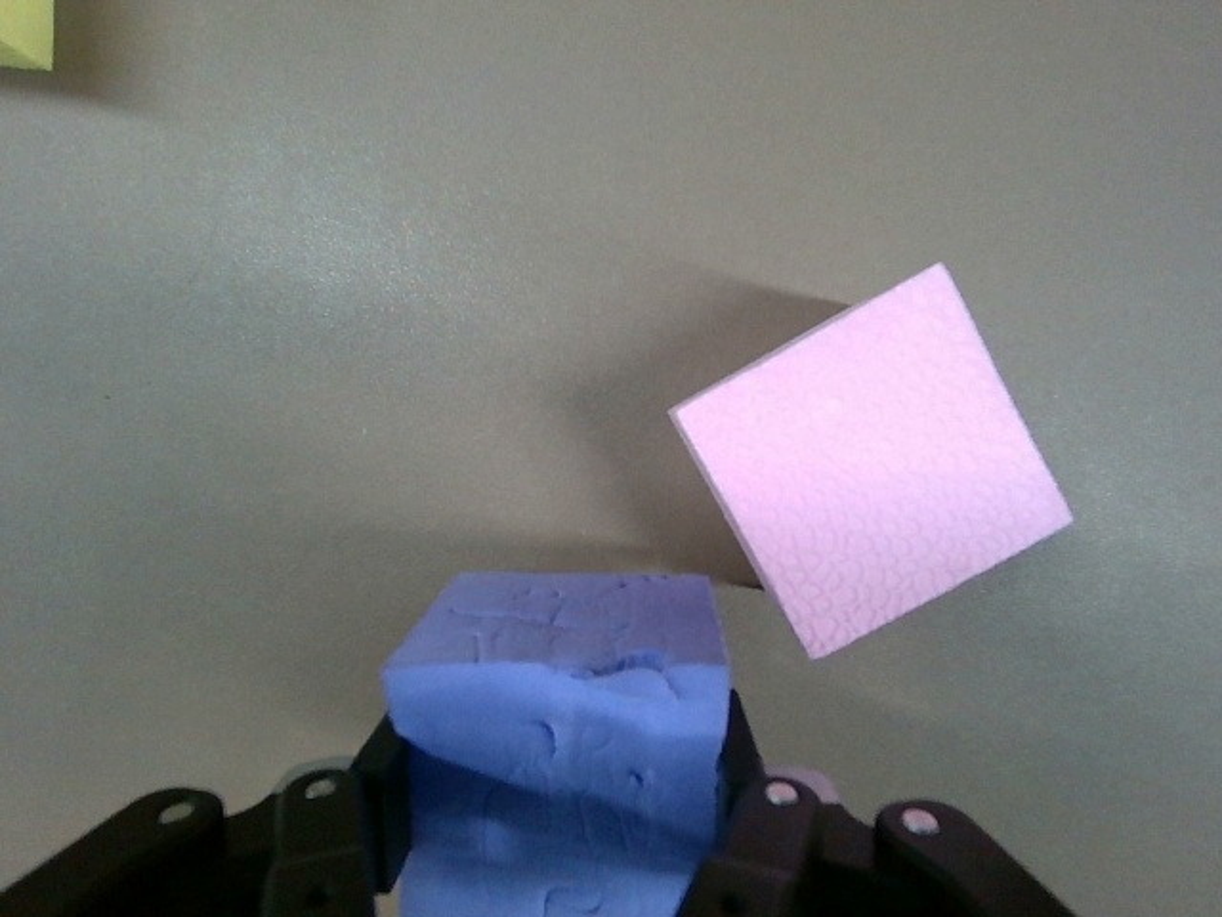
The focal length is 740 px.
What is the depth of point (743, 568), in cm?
21.3
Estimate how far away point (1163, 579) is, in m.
0.21
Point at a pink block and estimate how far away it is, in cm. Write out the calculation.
Location: (875, 472)
Edge pixels: (738, 536), (1006, 392)
Size in the image = sqrt((1006 - 738)**2 + (536 - 392)**2) = 304 px
Actual size ~ 6.0 cm
Distance from the camera = focal length * actual size / size in the image = 740 * 6.0 / 304 = 14.6 cm
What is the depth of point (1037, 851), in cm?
21.6
